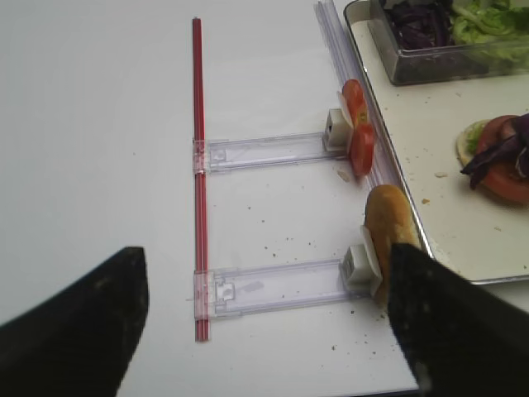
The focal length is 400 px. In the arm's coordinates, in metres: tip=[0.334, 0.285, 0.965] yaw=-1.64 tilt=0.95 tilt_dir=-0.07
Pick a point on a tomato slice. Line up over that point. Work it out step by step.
Tomato slice: at (362, 142)
Where the gripper would land: (262, 375)
Offset right in the image ≈ 0.086 m
Offset up in the image ≈ 0.174 m
Image right, in the arm's axes = (cos(yaw), sin(yaw)) = (cos(-1.64), sin(-1.64)) = (-0.069, -0.998)
Image up, in the arm's axes = (-sin(yaw), cos(yaw)) = (0.998, -0.069)
Move = offset right × image right + offset up × image up = 0.086 × (-0.069, -0.998) + 0.174 × (0.998, -0.069) = (0.168, -0.098) m
New position = tip + move = (0.334, 0.285) + (0.168, -0.098) = (0.502, 0.187) m
Distance to move = √(0.168² + (-0.098)²) = 0.194 m
Lined up before the move (within 0.02 m)? 0.194 ≥ 0.02, so no
